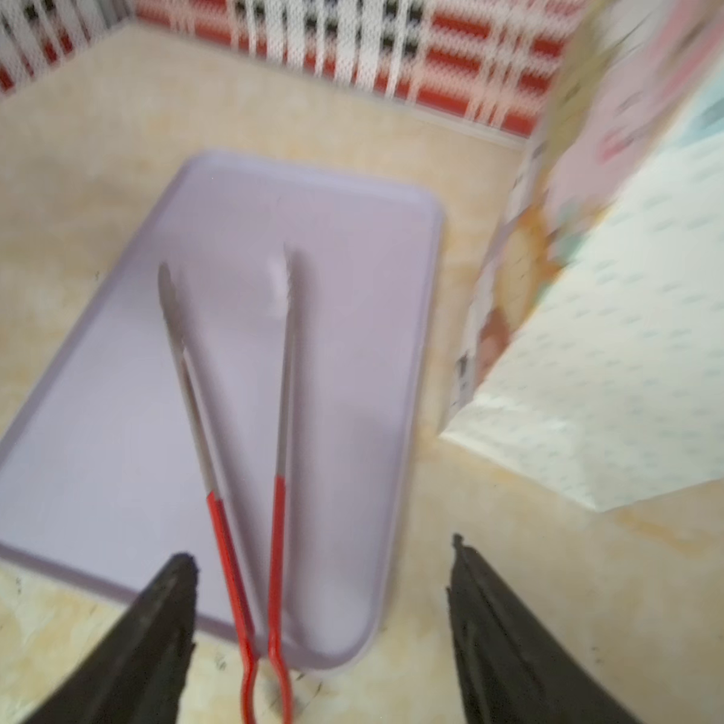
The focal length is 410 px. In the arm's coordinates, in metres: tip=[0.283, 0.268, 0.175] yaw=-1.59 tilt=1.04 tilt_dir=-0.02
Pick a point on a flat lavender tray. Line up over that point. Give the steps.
Flat lavender tray: at (86, 451)
Spot straight below the gripper: (318, 614)
Offset right in the picture ≈ -0.160 m
Offset up in the picture ≈ 0.091 m
Picture right, in the arm's axes = (cos(yaw), sin(yaw)) = (cos(-1.59), sin(-1.59)) = (-0.019, -1.000)
Picture up, in the arm's axes = (-sin(yaw), cos(yaw)) = (1.000, -0.019)
Move = offset right × picture right + offset up × picture up = -0.160 × (-0.019, -1.000) + 0.091 × (1.000, -0.019) = (0.094, 0.158) m
New position = tip + move = (0.283, 0.268) + (0.094, 0.158) = (0.377, 0.426) m
Distance to move = √(0.094² + 0.158²) = 0.184 m
Already lined up (within 0.02 m)? 0.184 ≥ 0.02, so no
